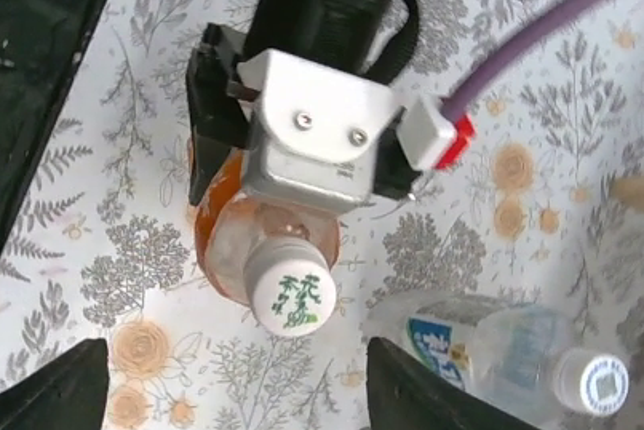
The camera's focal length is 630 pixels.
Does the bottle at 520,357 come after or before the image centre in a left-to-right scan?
After.

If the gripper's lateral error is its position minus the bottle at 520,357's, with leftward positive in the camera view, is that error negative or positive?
Positive.

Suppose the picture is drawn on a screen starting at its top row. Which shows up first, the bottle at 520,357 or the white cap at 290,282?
The white cap.

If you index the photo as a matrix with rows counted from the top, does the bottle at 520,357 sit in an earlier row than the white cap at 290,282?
No.

